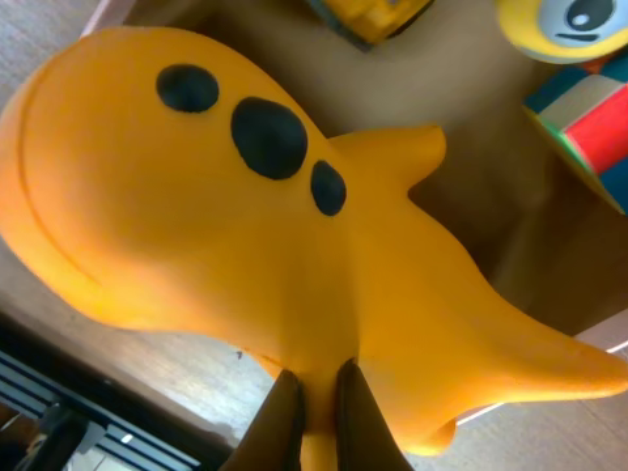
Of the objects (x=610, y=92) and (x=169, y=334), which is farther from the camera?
(x=169, y=334)

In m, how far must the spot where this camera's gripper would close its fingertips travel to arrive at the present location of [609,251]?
0.144

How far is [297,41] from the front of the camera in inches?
7.87

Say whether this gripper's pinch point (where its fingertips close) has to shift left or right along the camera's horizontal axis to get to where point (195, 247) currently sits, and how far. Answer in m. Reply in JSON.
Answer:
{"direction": "left", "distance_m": 0.019}

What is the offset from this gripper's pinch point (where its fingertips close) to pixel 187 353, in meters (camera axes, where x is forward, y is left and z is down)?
(0.217, 0.092, 0.053)

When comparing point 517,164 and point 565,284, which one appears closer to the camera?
point 565,284

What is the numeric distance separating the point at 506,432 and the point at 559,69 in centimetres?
26.0

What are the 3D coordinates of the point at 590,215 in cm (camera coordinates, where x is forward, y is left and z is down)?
(19.1, -12.4, -0.9)

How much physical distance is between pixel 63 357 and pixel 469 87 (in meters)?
0.340

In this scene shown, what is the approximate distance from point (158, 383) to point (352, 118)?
0.832 feet

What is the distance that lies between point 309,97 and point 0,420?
0.381m

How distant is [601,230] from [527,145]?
56mm

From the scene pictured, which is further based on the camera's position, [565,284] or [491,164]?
[491,164]

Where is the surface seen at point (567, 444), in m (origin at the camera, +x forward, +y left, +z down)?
(0.321, -0.191, 0.158)

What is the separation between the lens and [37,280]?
0.290 metres

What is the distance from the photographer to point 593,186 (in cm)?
18.5

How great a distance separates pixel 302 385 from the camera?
0.083m

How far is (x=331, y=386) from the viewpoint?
87mm

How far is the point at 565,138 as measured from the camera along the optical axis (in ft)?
0.538

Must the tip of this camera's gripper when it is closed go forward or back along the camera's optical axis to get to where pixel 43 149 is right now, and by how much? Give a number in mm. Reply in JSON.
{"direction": "back", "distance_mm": 31}

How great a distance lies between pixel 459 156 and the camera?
0.220m

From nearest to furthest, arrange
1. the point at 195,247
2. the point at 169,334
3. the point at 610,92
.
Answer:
1. the point at 195,247
2. the point at 610,92
3. the point at 169,334

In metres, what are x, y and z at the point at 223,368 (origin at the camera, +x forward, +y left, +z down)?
(0.315, 0.068, 0.099)

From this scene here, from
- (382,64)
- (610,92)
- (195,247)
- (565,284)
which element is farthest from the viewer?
(382,64)

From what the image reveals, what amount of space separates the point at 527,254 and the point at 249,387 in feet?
0.721

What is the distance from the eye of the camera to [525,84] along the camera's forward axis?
0.200 metres

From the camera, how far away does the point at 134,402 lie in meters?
0.341
